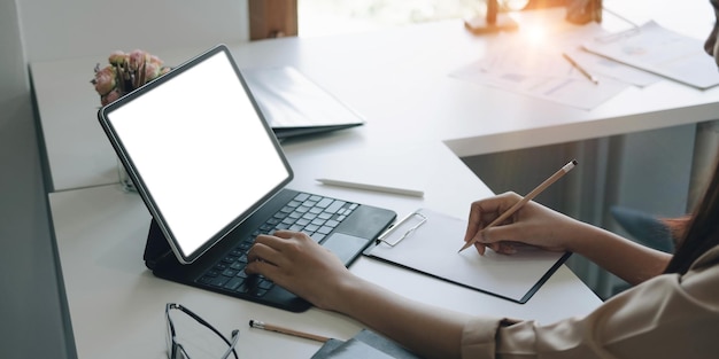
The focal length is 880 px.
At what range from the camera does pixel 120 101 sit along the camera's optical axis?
1.23 m

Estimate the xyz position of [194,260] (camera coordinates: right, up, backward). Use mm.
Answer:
(-237, -117, -1271)

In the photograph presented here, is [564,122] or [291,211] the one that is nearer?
[291,211]

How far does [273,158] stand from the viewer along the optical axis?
1.47 m

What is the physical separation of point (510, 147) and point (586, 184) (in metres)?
0.85

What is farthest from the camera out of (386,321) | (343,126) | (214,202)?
(343,126)

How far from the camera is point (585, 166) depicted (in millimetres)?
2480

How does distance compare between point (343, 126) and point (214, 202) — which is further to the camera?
point (343, 126)

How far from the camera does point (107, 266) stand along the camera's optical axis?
50.6 inches

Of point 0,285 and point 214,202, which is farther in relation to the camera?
point 0,285

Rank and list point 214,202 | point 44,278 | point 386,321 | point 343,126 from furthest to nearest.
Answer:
point 44,278, point 343,126, point 214,202, point 386,321

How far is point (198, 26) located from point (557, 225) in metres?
1.22

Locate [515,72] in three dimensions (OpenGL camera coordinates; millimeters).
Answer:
(354, 243, -2006)

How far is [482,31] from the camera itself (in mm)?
2264

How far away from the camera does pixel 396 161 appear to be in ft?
5.24

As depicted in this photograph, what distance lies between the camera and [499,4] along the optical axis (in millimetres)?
2326

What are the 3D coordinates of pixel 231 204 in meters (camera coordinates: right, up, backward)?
(-0.20, -0.04, -1.35)

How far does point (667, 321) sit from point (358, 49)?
1420 millimetres

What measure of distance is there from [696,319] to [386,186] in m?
0.72

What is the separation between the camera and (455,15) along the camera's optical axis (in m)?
2.60

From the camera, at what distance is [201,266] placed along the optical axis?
1263 mm

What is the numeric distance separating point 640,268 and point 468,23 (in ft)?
3.79

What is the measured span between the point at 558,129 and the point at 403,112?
12.4 inches
